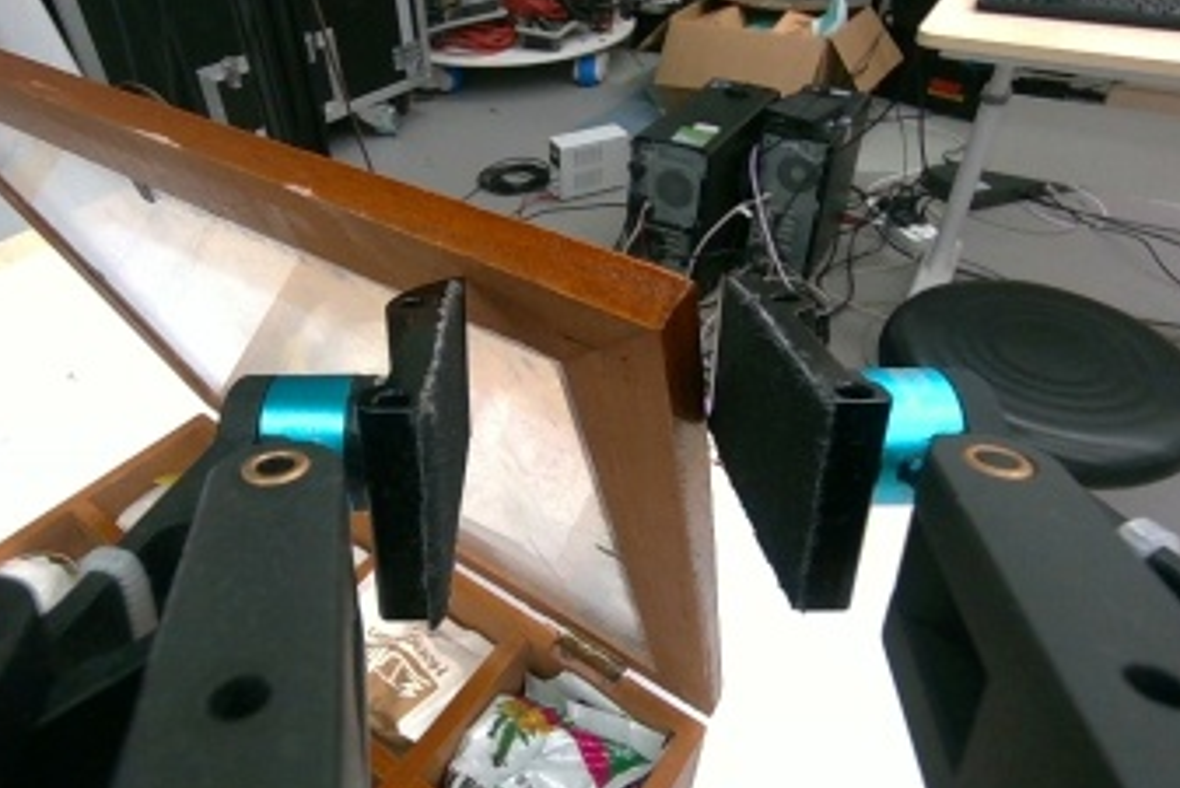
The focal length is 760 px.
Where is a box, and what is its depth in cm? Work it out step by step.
Position in the image: (730, 40)
Endpoints: (664, 51), (887, 31)
Apparent size = sqrt((887 - 664)^2 + (51 - 31)^2) = 224 px
Real size ≈ 68.4 cm
Distance from the camera = focal length * real size / apparent size = 760 * 68.4 / 224 = 232.1 cm
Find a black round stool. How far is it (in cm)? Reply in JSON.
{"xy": [1097, 383], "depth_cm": 75.7}
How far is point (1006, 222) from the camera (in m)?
1.897
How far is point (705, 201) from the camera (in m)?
1.527
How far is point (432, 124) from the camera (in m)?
2.572
